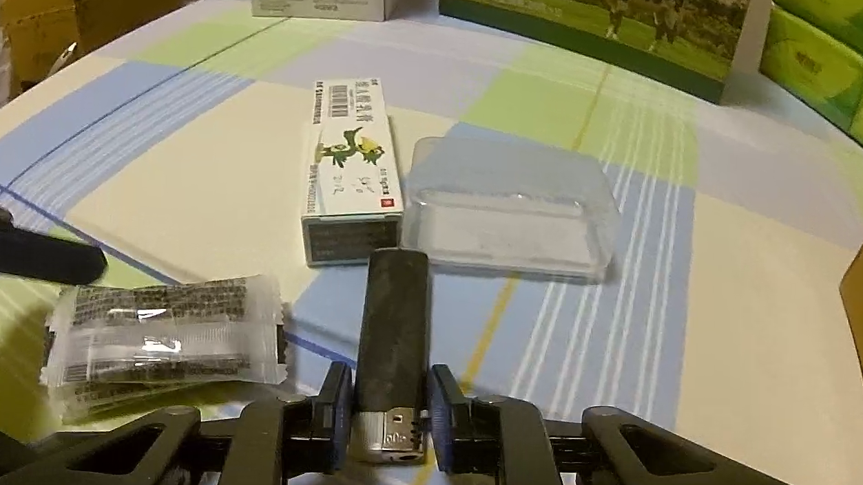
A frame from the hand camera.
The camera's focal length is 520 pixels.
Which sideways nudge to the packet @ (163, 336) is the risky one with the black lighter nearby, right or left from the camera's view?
Right.
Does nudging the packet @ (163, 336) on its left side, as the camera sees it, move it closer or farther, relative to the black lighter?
Closer.
